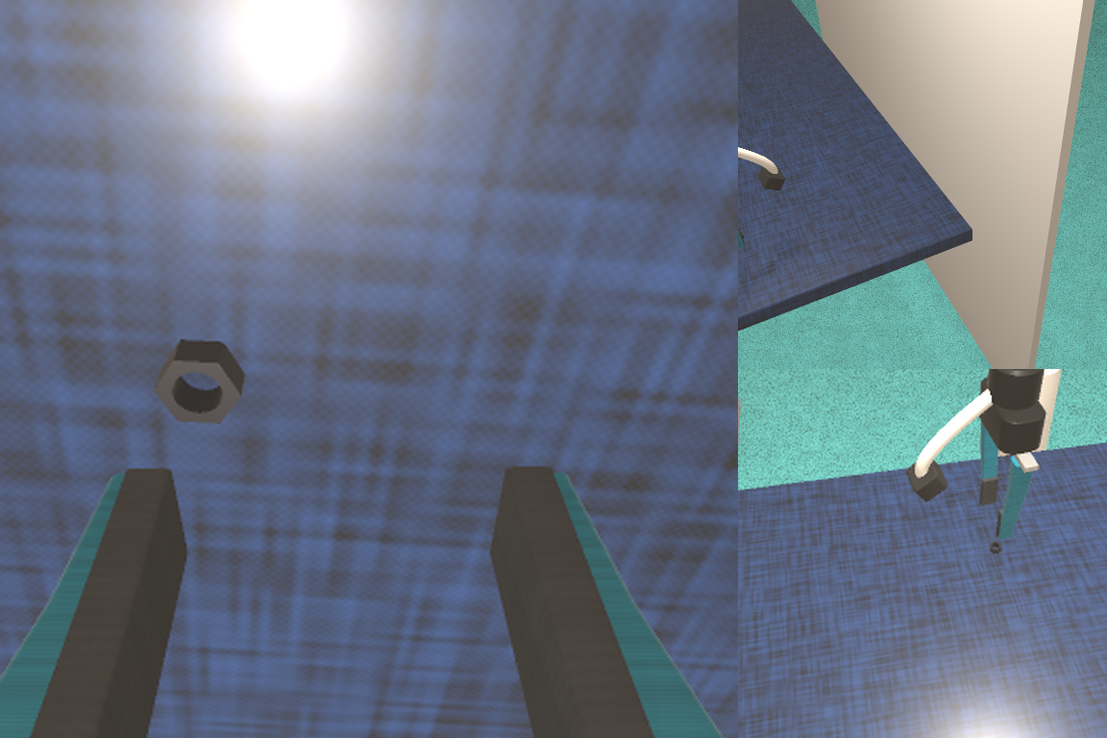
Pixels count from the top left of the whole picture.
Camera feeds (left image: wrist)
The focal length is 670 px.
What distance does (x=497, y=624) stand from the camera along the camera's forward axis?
0.536 ft

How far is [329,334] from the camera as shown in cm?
11.5

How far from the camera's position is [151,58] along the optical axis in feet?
0.292

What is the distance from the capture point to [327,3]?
0.087 m

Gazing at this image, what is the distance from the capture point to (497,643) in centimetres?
16.8

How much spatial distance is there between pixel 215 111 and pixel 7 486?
88 mm

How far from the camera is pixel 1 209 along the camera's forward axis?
99mm

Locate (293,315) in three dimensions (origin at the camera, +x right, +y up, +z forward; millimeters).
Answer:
(-13, 9, 113)

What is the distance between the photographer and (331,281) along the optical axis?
109mm

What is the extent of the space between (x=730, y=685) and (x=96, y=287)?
0.602 ft

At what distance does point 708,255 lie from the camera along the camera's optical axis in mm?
111

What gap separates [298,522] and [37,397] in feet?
0.188

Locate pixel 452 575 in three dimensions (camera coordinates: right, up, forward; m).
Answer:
(0.018, -0.046, 0.153)
